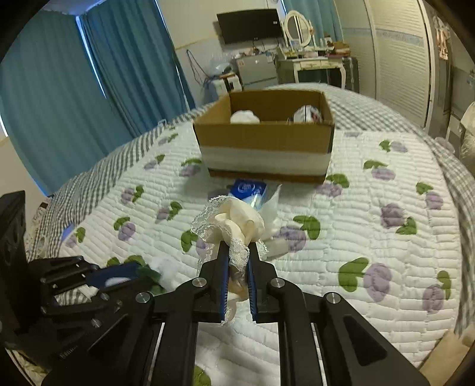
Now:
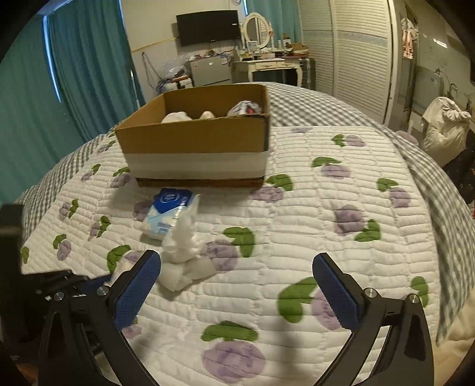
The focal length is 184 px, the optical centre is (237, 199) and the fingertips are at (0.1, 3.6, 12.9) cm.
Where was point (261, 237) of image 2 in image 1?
[325, 224]
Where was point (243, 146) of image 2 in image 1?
[311, 147]
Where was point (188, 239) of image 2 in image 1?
[271, 222]
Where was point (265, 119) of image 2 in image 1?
[332, 127]
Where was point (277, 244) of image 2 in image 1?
[338, 230]
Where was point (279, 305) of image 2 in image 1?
[339, 278]
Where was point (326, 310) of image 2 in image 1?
[374, 284]
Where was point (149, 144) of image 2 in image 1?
[228, 139]
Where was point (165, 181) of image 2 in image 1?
[237, 173]
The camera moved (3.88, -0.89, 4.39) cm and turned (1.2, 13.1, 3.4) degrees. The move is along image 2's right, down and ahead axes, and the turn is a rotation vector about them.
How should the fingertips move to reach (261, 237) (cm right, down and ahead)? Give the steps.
In image 1: (325, 224)
Lens distortion: too large to triangulate
Depth by eye ≈ 19.9 cm
Right of the camera = (x - centre x) * depth / focal length = (261 - 237) * 19.9 / 184 = 2.6 cm
Down from the camera = (y - centre y) * depth / focal length = (237 - 199) * 19.9 / 184 = 4.1 cm
Offset = (right, down, depth) - fingertips = (2.6, 4.1, 19.9) - (0.1, 3.6, 12.9) = (2.5, 0.5, 7.0) cm
Is that point where the fingertips would close? no
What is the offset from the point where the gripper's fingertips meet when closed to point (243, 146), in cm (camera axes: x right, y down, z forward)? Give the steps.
In image 1: (311, 147)
Lens distortion: too large to triangulate
Depth by eye ≈ 21.5 cm
Right of the camera ≈ 0.8 cm
Down from the camera ≈ -6.4 cm
Offset = (right, down, depth) - fingertips = (0.8, -6.4, 21.5) - (0.1, 3.6, 12.9) = (0.7, -10.0, 8.6) cm
Is that point where the fingertips would close? no
